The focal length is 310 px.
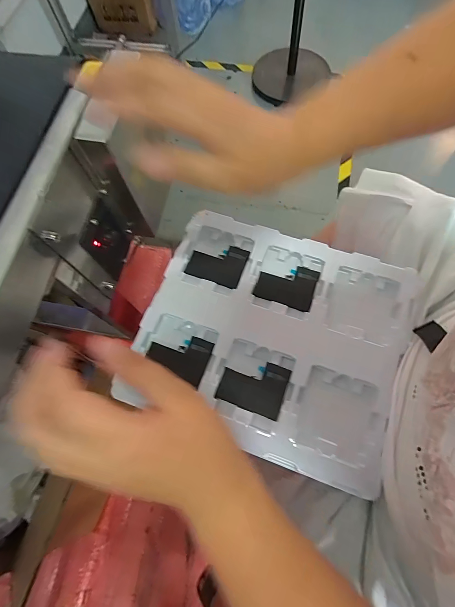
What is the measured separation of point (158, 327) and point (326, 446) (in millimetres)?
244

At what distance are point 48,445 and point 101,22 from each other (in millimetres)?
2030

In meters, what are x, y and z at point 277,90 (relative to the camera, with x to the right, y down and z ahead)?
(0.211, -0.893, 1.304)

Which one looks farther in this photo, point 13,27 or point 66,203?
point 13,27

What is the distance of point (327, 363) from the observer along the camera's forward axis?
0.374m

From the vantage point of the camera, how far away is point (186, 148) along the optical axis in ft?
0.664

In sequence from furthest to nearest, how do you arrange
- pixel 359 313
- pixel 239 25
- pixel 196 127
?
pixel 239 25 → pixel 359 313 → pixel 196 127

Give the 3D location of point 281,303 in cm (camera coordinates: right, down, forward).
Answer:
(7.1, 0.0, 41.0)

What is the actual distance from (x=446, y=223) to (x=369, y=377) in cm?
28.0

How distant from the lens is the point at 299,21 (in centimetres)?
130.3

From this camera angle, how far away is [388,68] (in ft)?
0.717

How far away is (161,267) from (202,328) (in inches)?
27.21

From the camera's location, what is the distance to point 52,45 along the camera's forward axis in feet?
4.166

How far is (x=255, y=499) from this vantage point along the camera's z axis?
0.615 feet

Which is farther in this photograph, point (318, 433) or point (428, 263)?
point (428, 263)

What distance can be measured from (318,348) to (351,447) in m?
0.113

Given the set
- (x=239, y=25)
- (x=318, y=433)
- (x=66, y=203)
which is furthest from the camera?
(x=239, y=25)

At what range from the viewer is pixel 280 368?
0.380 meters

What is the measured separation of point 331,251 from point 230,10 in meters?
1.844

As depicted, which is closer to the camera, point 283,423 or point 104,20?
point 283,423

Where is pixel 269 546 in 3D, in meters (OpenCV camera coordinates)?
(0.024, 0.137, 0.179)

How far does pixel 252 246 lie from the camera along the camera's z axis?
441 mm

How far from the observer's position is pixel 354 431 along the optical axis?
1.152ft
